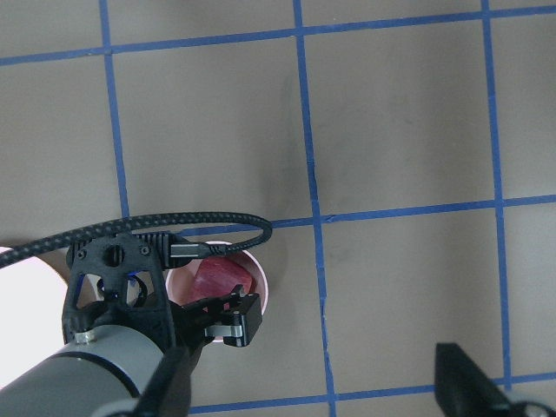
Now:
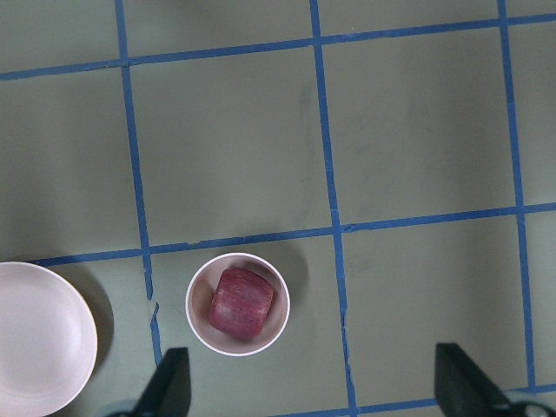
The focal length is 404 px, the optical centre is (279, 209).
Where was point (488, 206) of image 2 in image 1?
[467, 198]
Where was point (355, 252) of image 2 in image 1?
[335, 242]
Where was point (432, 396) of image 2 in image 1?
[411, 385]
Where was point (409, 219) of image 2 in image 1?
[389, 210]
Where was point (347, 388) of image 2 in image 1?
[325, 376]
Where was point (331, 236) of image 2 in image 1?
[311, 226]
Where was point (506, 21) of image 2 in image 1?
[489, 14]
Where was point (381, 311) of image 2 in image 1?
[360, 301]
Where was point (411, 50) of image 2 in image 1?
[393, 42]
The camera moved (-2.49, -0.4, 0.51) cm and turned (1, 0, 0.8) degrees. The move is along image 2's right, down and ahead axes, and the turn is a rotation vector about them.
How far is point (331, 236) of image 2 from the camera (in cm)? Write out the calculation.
Same point in image 1: (311, 226)
Lens distortion: small
Corrected for the turn = (311, 226) rotated by (-1, 0, -0.8) degrees = (311, 233)
Disparity in x = 311 - 331 = -20 px
Pixels from centre = 311 - 279 = 32 px
Depth = (focal length * move right - pixels from centre * move ahead) / disparity = (404 * (-2.49) - 32 * 0.51) / (-20) = (-1005.96 - 16.32) / (-20) = -1022.28 / (-20) = 51.1 cm
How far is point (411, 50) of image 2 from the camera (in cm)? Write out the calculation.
Same point in image 1: (393, 42)
Lens distortion: small
Corrected for the turn = (393, 42) rotated by (-1, 0, -0.8) degrees = (390, 49)
Disparity in x = 390 - 411 = -21 px
Pixels from centre = 390 - 279 = 111 px
Depth = (focal length * move right - pixels from centre * move ahead) / disparity = (404 * (-2.49) - 111 * 0.51) / (-21) = (-1005.96 - 56.61) / (-21) = -1062.57 / (-21) = 50.6 cm
